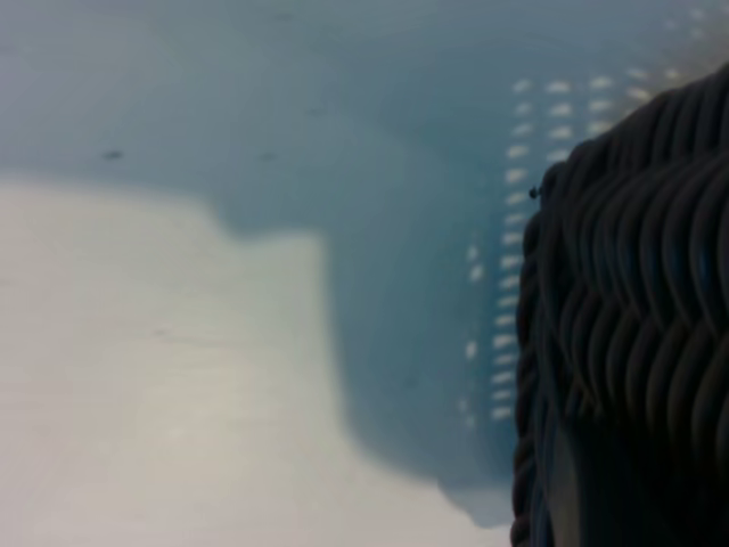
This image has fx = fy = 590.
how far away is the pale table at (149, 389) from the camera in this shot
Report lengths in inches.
6.6 in
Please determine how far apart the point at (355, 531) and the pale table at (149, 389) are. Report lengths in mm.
90 mm
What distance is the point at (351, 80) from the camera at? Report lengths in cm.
15.6 cm
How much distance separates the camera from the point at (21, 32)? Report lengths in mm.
132 mm
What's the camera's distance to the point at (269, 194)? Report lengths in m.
0.159 m
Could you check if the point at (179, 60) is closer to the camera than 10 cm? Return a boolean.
False
